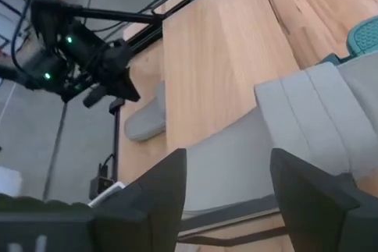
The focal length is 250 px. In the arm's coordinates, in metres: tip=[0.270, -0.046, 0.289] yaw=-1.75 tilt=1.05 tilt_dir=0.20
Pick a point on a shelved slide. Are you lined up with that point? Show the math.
Shelved slide: pixel (335, 119)
Spot straight below the gripper: (343, 236)
Offset right in the picture ≈ 0.040 m (measured in the arm's xy plane; from this camera angle, the point appears left of the landing spot)
Offset up in the picture ≈ 0.055 m
Picture right, in the arm's axes = (cos(yaw), sin(yaw)) = (cos(-1.75), sin(-1.75)) = (-0.178, -0.984)
Picture up, in the arm's axes = (-sin(yaw), cos(yaw)) = (0.984, -0.178)
Move = offset right · picture right + offset up · picture up = 0.040 · (-0.178, -0.984) + 0.055 · (0.984, -0.178) = (0.047, -0.049) m
Goal = tip + move = (0.270, -0.046) + (0.047, -0.049) = (0.317, -0.095) m
Distance to move = √(0.047² + (-0.049)²) = 0.068 m
Lined up (within 0.02 m)? 0.068 ≥ 0.02, so no
